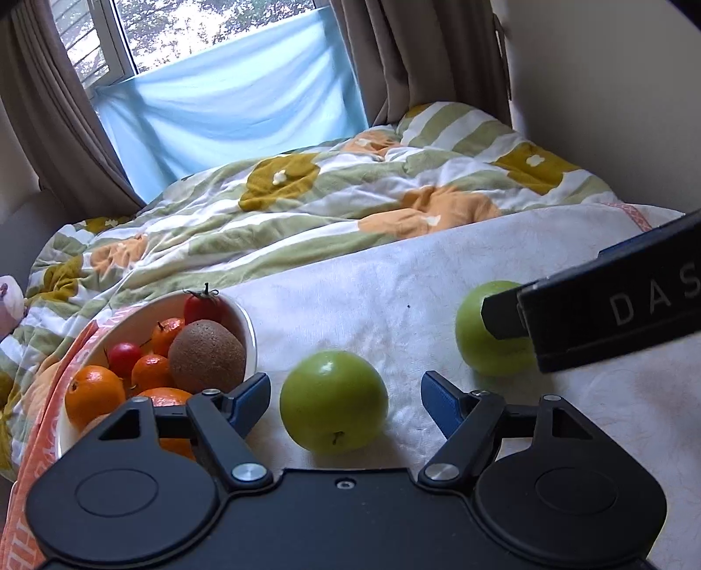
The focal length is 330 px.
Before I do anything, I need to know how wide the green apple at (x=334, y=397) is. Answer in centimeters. 5.2 cm
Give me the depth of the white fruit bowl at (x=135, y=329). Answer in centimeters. 25.5 cm
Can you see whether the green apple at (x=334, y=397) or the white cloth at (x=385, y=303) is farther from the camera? The white cloth
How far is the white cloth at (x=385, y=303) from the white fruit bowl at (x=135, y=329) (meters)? 0.225 m
